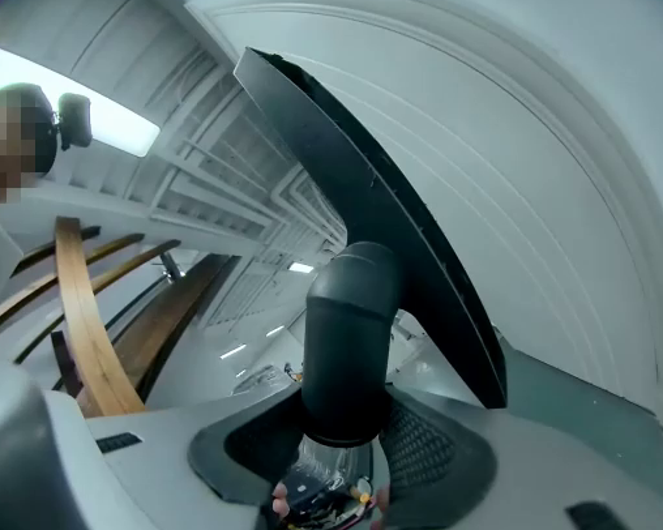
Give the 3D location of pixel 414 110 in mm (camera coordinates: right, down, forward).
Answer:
(178, -351, 365)

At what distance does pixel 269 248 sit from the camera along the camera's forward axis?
277.2cm

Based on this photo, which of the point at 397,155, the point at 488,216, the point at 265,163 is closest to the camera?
the point at 488,216

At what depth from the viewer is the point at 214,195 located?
1512 mm

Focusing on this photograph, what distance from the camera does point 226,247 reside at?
211.3 cm

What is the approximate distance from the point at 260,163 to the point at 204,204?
27.44 inches

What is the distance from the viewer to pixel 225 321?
354.5cm

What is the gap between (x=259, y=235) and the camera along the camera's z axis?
251.4 centimetres

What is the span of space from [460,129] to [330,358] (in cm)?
46.6

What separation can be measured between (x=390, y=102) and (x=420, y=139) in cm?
11.5

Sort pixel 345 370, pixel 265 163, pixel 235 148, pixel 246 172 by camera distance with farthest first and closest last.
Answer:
pixel 265 163
pixel 246 172
pixel 235 148
pixel 345 370

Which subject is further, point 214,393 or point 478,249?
point 214,393

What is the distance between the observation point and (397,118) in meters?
0.43

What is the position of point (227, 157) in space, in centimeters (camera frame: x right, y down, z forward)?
(-89.6, -94.0, 152.6)

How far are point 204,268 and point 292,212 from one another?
4.042 feet

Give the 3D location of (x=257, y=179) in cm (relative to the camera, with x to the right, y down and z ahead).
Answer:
(-73.5, -85.8, 186.6)

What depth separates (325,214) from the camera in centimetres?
311.5

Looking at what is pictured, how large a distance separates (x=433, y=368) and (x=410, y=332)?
55.69 inches

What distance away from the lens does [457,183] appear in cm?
44.4

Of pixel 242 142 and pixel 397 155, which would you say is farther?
pixel 242 142

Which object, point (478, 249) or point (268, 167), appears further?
point (268, 167)

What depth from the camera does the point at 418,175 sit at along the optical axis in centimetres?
56.5

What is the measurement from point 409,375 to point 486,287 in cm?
163.9
